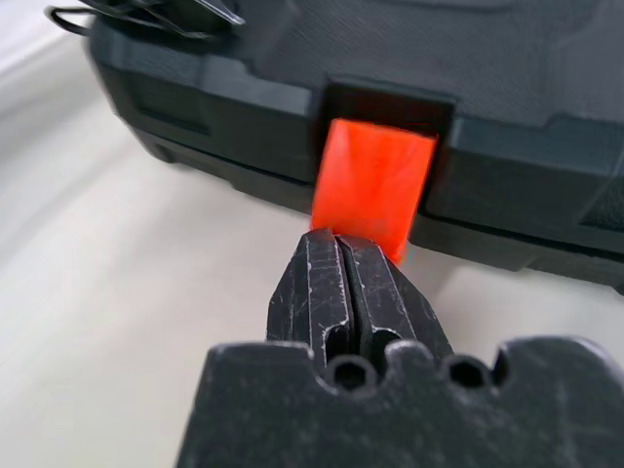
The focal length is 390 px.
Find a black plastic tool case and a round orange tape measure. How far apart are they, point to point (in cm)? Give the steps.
Black plastic tool case: at (517, 82), depth ≈ 9.8 cm
Round orange tape measure: at (375, 165), depth ≈ 9.8 cm
Offset across the image ≈ 4.2 cm
Depth offset = 9.8 − 9.8 = 0.0 cm
Straight-line distance = √(offset across the image² + depth offset²) = √(4.2² + 0.0²) = 4.2 cm
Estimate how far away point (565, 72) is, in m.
0.10
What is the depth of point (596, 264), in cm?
11.2
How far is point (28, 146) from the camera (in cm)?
19.9
